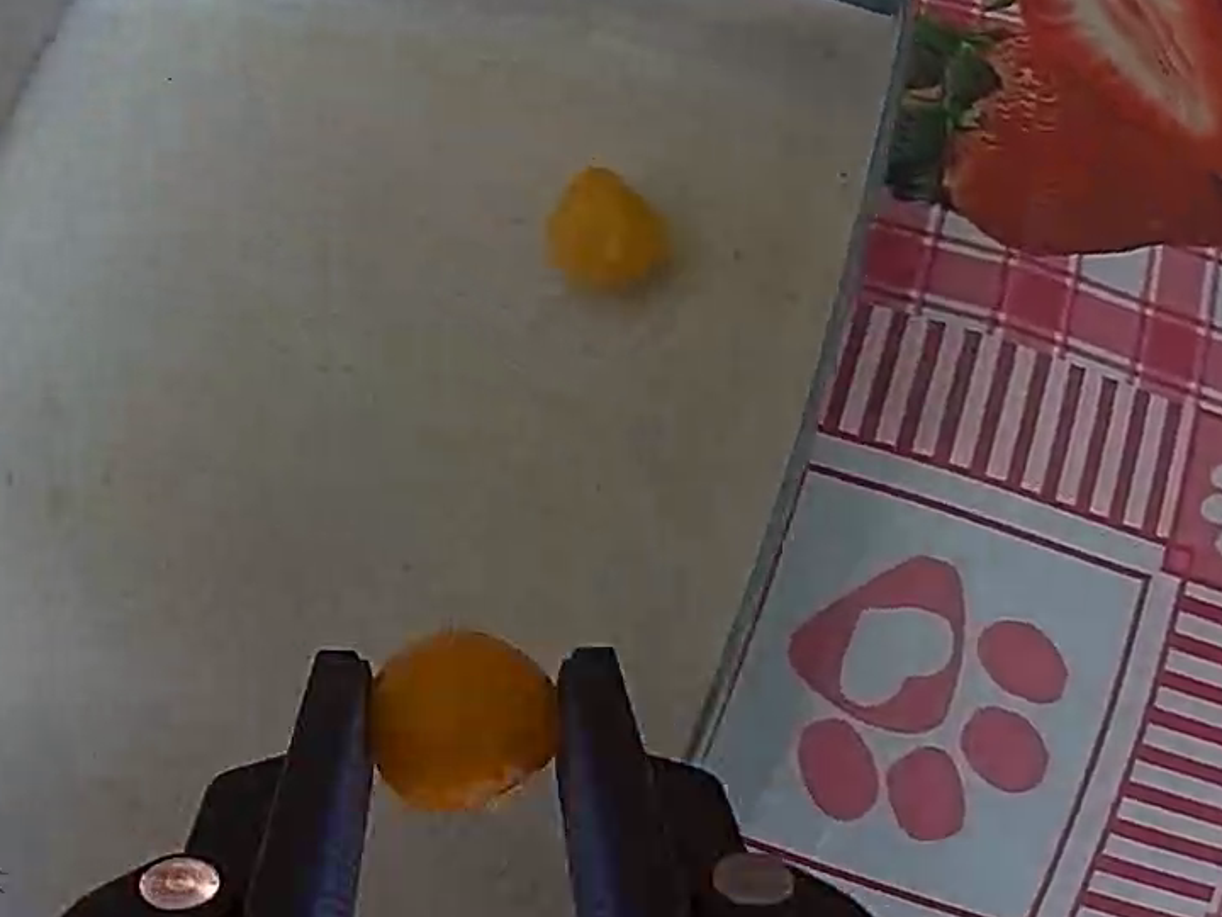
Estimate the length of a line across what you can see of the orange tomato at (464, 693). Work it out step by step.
Real size ≈ 2.0 cm
Edges: (464, 630), (464, 810)
Size in the image = 810 - 630 = 180 px
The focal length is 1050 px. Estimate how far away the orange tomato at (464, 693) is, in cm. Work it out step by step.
Distance from the camera = focal length · real size / size in the image = 1050 · 2.0 / 180 = 11.7 cm
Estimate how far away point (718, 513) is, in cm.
16.4
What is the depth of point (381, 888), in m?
0.166
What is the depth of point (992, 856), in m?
0.140
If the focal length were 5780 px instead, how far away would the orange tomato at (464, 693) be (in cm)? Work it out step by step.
Distance from the camera = focal length · real size / size in the image = 5780 · 2.0 / 180 = 64.2 cm
